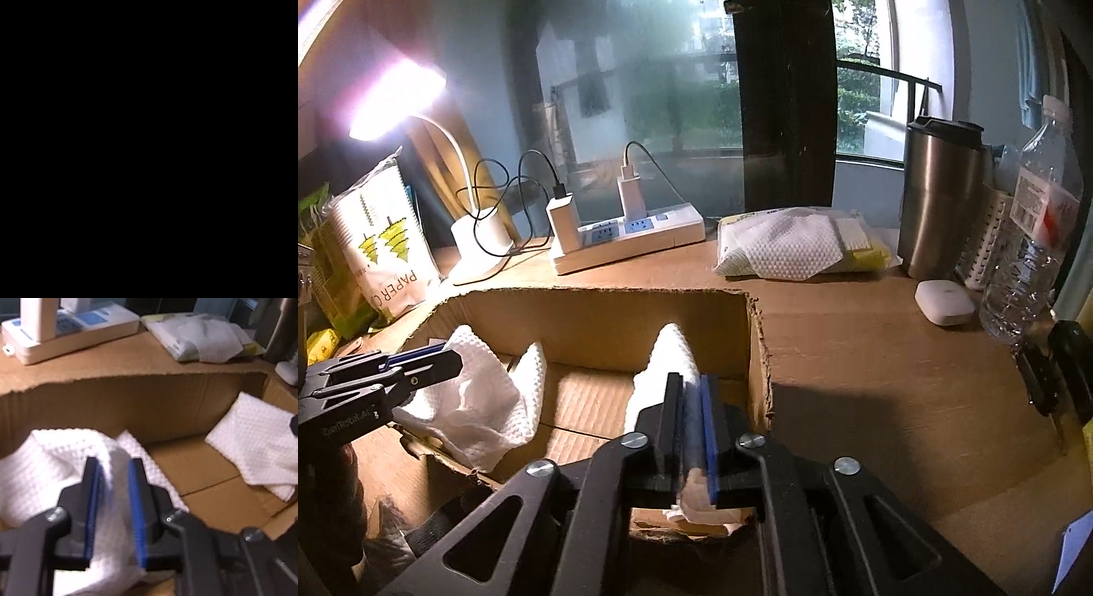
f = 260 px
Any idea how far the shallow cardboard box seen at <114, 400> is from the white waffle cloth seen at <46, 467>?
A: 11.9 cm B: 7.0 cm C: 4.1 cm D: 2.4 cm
B: 7.0 cm
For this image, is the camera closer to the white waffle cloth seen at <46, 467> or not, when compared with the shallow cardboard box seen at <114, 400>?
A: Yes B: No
A: Yes
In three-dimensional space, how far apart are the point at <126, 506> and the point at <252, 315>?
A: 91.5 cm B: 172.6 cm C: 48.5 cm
C: 48.5 cm
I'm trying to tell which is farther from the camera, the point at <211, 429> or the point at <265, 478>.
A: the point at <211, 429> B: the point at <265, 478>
A: the point at <211, 429>
